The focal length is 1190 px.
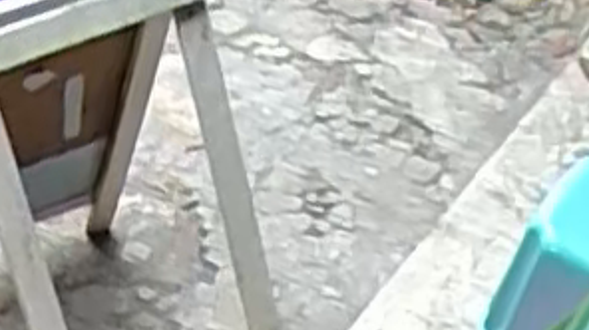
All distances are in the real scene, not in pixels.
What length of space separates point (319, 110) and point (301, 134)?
55 millimetres

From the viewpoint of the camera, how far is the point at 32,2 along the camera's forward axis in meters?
1.247

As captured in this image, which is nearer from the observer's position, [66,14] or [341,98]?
[66,14]

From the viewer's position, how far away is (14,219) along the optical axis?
52.41 inches

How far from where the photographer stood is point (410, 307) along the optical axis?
172.3cm

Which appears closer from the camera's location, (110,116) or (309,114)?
(110,116)

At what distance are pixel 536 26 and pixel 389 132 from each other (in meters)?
0.397

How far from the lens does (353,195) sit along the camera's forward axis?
6.307 ft

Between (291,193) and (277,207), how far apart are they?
0.047m

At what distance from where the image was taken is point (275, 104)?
2.031 m

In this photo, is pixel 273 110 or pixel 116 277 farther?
pixel 273 110

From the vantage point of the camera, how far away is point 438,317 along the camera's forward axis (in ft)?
5.620

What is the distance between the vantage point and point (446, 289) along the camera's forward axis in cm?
173.1

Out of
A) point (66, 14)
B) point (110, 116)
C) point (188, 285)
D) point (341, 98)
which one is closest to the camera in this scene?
point (66, 14)

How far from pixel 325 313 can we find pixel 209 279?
18.9cm

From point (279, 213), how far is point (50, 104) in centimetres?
48.7

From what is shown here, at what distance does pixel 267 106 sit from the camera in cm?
202.7

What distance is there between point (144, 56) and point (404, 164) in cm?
59.8

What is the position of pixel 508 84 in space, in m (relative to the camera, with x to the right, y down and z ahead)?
(0.373, -0.140, 2.107)

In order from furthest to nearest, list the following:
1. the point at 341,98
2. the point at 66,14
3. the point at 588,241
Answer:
1. the point at 341,98
2. the point at 66,14
3. the point at 588,241

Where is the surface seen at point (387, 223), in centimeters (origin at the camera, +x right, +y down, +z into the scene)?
(14.7, 9.4, 189.4)

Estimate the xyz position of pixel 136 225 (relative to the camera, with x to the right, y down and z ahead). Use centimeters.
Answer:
(-24.4, 9.4, 182.5)

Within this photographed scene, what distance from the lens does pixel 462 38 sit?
7.188ft
